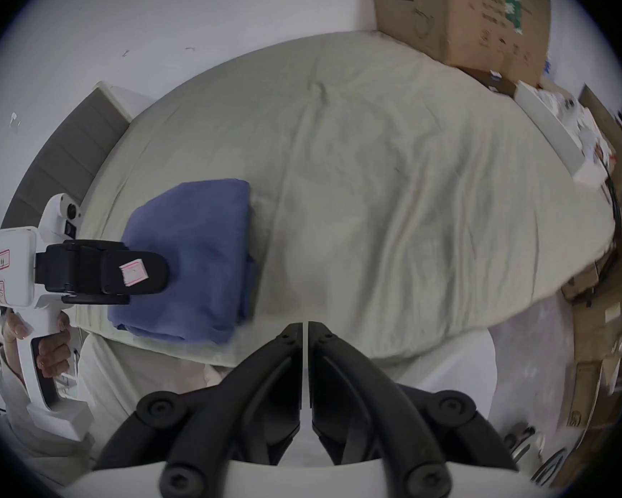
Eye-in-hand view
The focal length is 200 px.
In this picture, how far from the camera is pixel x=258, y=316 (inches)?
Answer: 7.4 inches.
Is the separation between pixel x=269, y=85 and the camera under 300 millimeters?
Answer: No.
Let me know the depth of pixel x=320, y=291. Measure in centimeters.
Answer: 18.7 centimeters.
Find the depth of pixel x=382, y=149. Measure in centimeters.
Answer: 23.7 centimeters.
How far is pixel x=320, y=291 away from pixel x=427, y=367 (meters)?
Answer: 0.128 meters.
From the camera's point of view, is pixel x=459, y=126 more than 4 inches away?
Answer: Yes.
